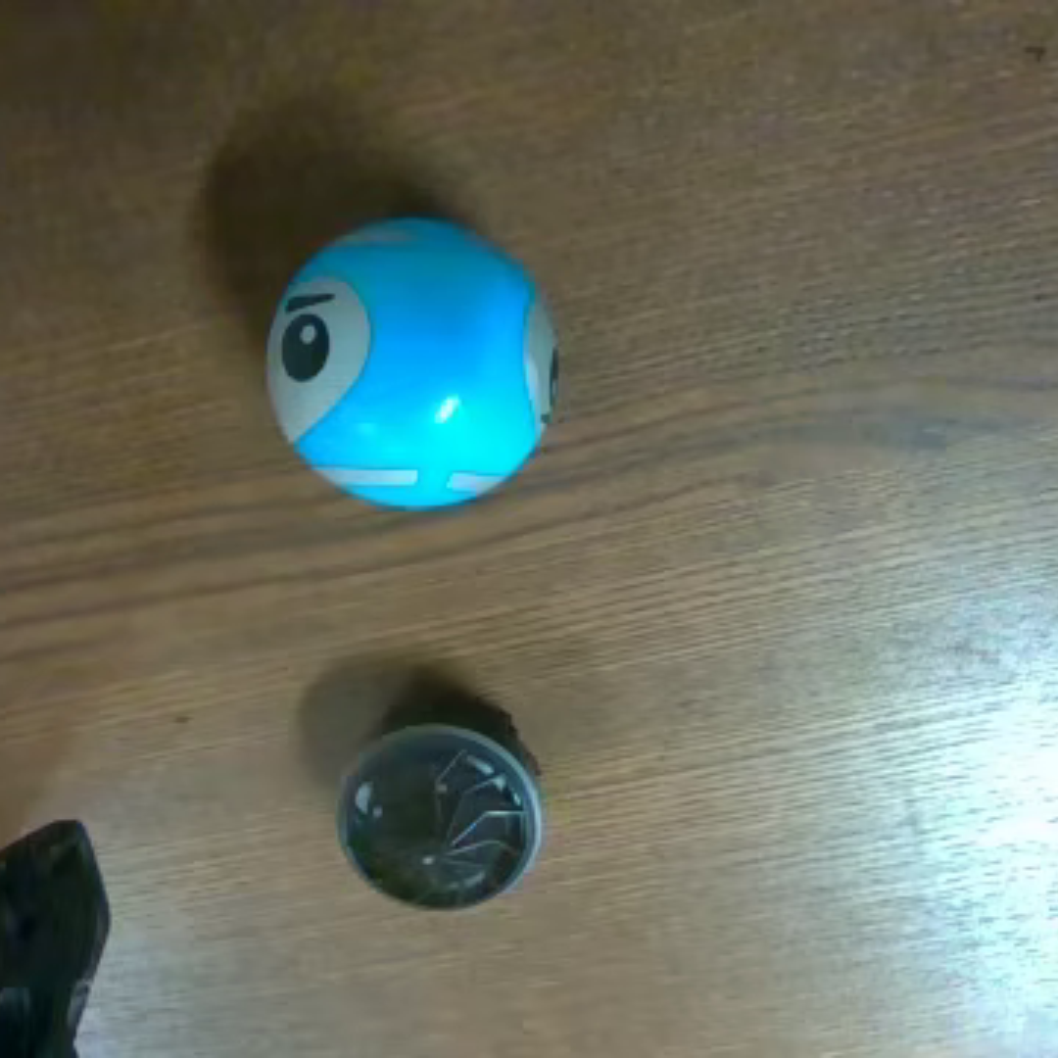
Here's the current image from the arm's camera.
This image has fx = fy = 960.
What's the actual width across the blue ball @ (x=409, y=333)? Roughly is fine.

about 57 millimeters

